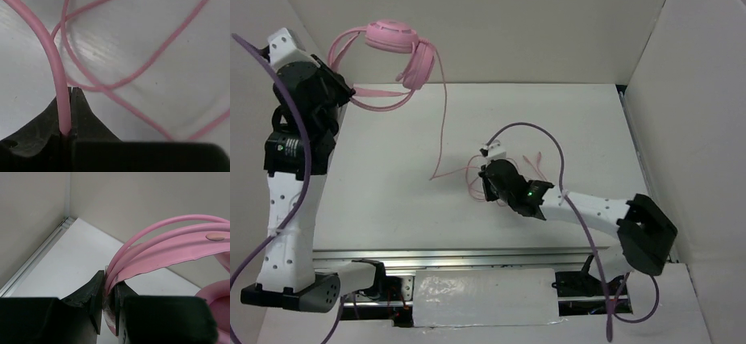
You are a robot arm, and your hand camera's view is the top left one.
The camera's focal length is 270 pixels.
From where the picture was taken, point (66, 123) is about 9.5 centimetres away.
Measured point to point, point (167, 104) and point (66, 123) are 17.5 centimetres apart.
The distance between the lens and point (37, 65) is 25.8 centimetres.
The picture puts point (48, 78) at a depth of 25.8 centimetres.
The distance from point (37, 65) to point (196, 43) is 15.0 centimetres.
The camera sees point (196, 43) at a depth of 25.7 centimetres.
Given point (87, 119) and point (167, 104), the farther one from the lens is point (167, 104).
